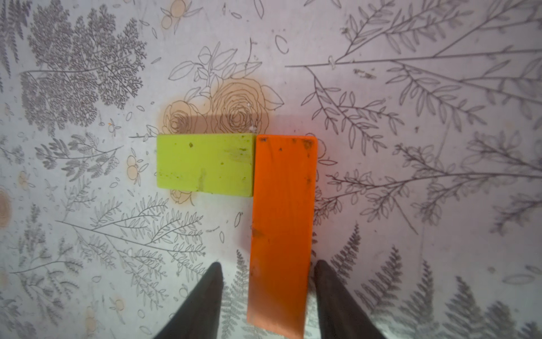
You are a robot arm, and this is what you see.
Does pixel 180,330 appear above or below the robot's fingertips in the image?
Below.
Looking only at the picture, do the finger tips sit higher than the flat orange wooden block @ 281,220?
No.
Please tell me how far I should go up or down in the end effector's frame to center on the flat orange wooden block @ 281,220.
28 mm up.
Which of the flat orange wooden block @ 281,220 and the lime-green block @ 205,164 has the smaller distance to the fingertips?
The flat orange wooden block.
